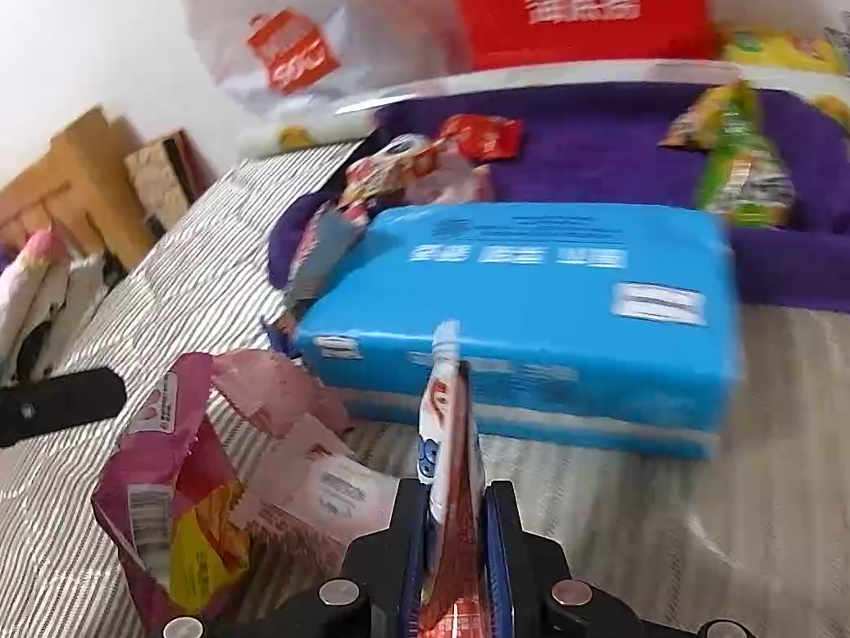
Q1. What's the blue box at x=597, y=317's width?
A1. 0.092 meters.

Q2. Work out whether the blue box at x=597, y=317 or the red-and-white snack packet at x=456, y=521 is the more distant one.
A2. The blue box.

